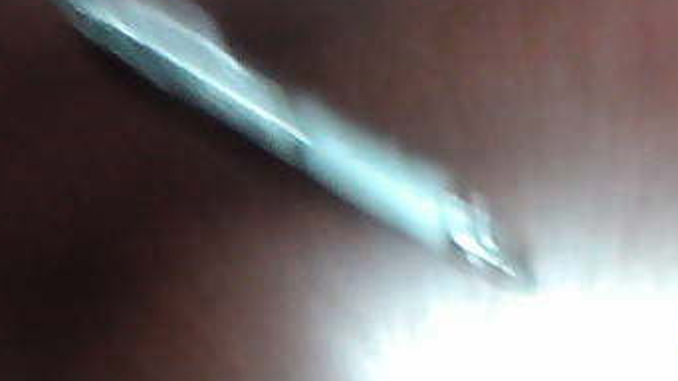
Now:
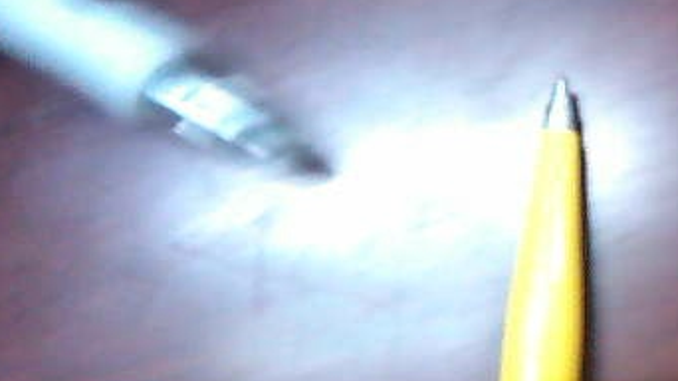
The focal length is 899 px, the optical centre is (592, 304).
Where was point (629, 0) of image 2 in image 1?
out of view
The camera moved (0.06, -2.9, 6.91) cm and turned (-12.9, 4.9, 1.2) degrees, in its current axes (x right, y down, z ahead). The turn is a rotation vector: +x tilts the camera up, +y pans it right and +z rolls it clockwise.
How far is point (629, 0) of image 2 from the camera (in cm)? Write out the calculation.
In image 1: out of view, so can't triangulate
Depth by eye ≈ 10.5 cm
